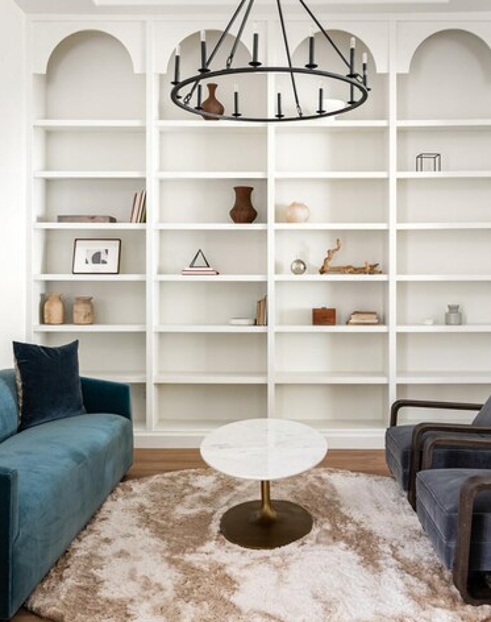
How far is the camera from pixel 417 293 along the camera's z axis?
5.26m

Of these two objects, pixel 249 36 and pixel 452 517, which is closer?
pixel 452 517

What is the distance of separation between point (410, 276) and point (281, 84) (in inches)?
68.3

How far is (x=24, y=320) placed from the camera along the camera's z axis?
4.98 metres

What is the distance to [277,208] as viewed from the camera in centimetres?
526

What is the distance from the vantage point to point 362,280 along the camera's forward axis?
16.3ft

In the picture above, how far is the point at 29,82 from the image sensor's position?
491 centimetres

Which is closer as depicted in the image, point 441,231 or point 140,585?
point 140,585

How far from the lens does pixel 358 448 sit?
502 centimetres

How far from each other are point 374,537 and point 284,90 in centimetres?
331

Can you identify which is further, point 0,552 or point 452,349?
point 452,349

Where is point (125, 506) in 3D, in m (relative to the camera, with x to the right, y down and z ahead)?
(-0.63, 1.03, 3.76)

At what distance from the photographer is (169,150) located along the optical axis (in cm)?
526

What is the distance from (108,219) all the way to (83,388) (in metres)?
1.34

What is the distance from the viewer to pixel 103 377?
206 inches

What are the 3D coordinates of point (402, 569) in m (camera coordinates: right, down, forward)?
(0.66, 1.08, 2.93)

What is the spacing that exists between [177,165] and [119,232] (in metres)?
0.68

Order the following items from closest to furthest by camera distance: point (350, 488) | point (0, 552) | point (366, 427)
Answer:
point (0, 552), point (350, 488), point (366, 427)

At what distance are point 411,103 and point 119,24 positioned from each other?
7.47 ft

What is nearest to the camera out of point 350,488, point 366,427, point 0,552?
point 0,552

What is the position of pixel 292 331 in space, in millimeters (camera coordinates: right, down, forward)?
(347, 142, 5004)

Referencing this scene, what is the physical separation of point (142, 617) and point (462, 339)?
3.47 metres

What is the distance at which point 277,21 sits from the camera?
4.88 metres
